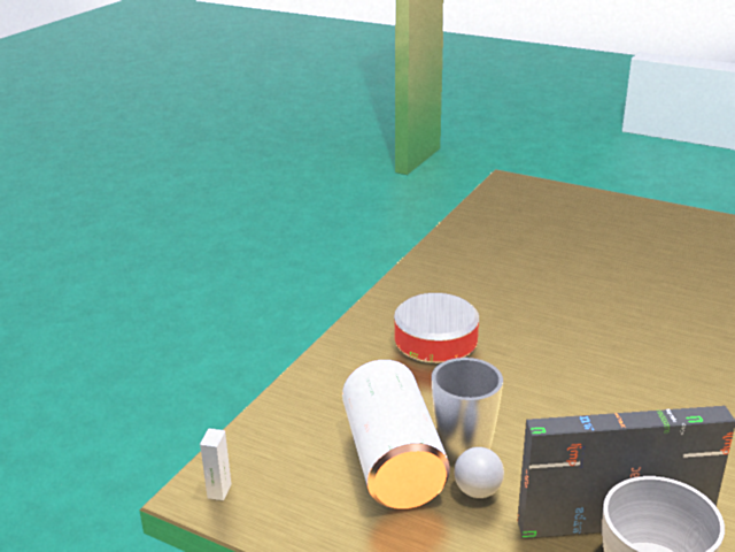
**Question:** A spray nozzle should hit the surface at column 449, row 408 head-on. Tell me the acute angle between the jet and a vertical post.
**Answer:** 86 deg.

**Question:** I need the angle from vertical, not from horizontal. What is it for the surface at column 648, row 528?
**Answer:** 16 deg.

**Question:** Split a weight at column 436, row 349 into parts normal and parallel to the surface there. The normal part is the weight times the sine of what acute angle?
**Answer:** 0 deg.

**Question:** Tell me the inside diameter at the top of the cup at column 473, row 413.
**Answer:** 0.053 m.

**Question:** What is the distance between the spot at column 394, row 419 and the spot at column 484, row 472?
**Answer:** 0.081 m.

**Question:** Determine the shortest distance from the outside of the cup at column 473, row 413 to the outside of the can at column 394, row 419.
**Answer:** 0.005 m.

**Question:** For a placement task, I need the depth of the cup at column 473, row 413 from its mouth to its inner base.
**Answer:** 0.067 m.

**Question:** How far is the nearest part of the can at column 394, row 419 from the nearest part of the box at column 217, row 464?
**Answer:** 0.104 m.

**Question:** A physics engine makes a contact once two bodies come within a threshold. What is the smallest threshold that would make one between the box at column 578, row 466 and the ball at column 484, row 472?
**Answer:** 0.024 m.

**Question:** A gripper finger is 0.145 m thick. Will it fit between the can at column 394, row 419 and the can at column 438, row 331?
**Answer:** No.

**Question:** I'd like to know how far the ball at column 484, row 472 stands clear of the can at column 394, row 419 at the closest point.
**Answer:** 0.008 m.

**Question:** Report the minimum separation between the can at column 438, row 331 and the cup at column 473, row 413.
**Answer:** 0.092 m.

